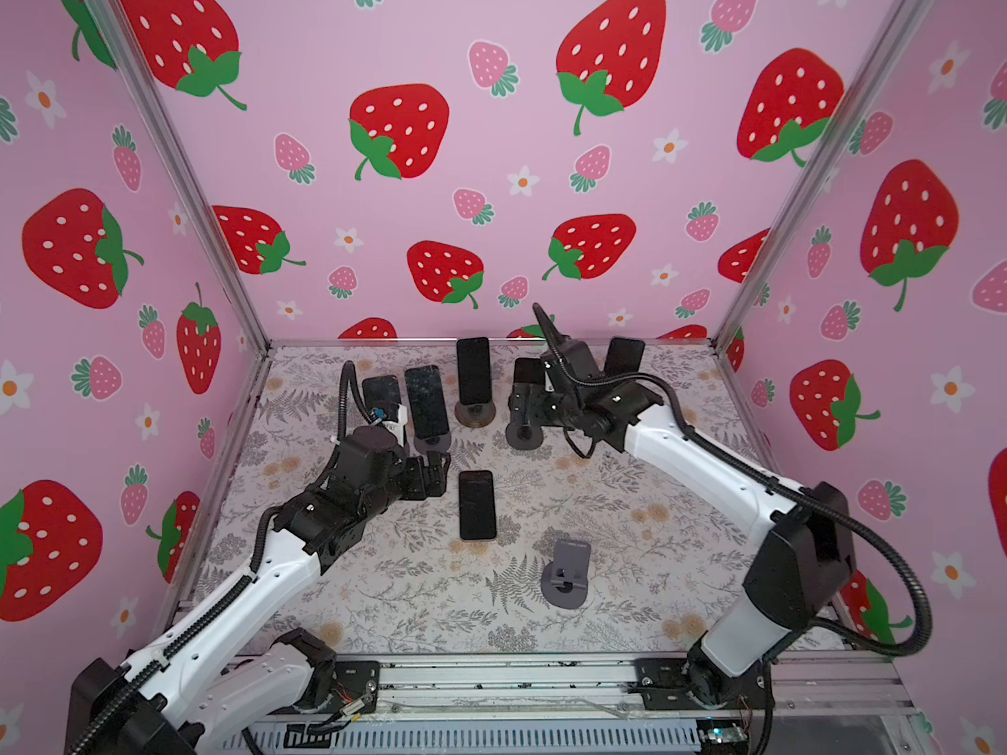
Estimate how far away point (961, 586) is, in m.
0.661
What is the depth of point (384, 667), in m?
0.784
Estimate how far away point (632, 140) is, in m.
0.890
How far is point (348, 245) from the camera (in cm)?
106.1
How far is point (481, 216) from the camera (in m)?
1.018
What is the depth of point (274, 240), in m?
1.043
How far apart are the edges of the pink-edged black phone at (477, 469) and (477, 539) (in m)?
0.141
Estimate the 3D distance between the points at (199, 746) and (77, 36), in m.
0.926
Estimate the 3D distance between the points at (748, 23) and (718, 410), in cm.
72.8
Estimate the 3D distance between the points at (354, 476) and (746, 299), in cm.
102.9
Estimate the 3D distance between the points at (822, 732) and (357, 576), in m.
0.761
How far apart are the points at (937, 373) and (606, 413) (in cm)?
51.3
